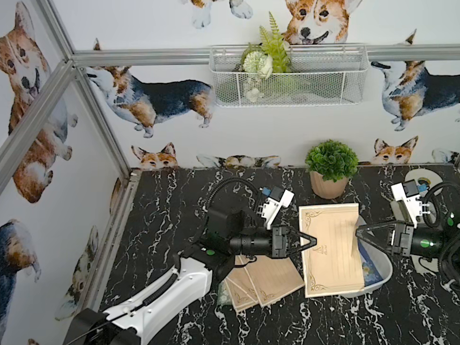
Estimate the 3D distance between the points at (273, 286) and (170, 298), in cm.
44.9
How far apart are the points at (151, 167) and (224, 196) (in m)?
0.702
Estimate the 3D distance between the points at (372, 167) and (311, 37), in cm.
51.7
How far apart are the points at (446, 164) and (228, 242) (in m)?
0.957
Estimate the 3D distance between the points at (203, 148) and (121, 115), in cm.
26.9
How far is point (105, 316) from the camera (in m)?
0.461
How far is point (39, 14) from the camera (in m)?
0.829
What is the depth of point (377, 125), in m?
1.146
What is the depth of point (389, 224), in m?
0.642
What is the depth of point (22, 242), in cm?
75.3
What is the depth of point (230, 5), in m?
0.870
